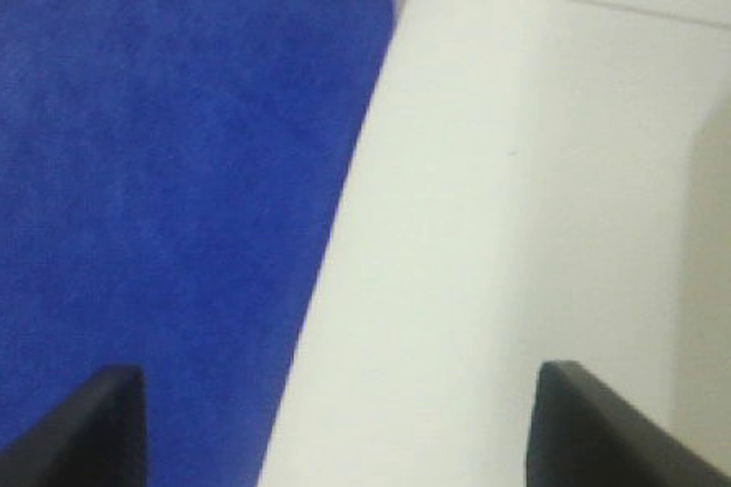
How long is a straight line from the fingertips to the royal-blue towel at <88, 106>? No need to be exact. Reply in plain English. The Euclidean distance from the gripper fingertips to the royal-blue towel at <88, 106> is 326 millimeters.
